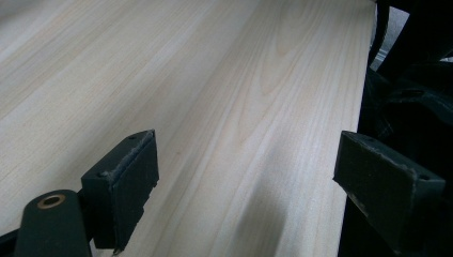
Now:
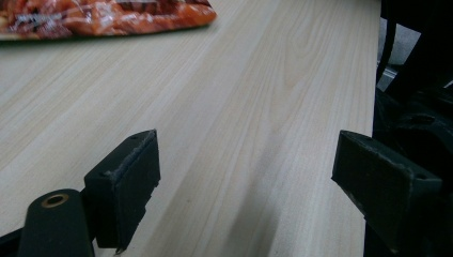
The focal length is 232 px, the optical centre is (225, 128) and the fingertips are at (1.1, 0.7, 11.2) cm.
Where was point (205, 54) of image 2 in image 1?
[200, 21]
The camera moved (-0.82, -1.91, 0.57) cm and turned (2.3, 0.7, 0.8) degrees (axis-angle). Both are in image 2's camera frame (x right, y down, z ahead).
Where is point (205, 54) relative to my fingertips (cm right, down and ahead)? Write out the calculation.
In image 1: (200, 21)
Lens distortion: small
Corrected for the turn = (200, 21) rotated by (-2.3, -0.7, -0.8) degrees = (196, 32)
Shift in y = 32 - 54 = -22 px
Pixels from centre = 32 - 128 = -96 px
Depth = (focal length * move down - pixels from centre * move ahead) / shift = (232 * (-1.91) - (-96) * 0.57) / (-22) = (-443.12 - (-54.72)) / (-22) = -388.4 / (-22) = 17.7 cm
Right of the camera = (x - centre x) * depth / focal length = (205 - 225) * 17.7 / 232 = -1.5 cm
Down from the camera = (y - centre y) * depth / focal length = (54 - 128) * 17.7 / 232 = -5.6 cm
From the fingertips = (right, down, depth) - fingertips = (-1.5, -5.6, 17.7) - (1.1, 0.7, 11.2) = (-2.6, -6.3, 6.5) cm
Would closing now pinch that exact spot? no
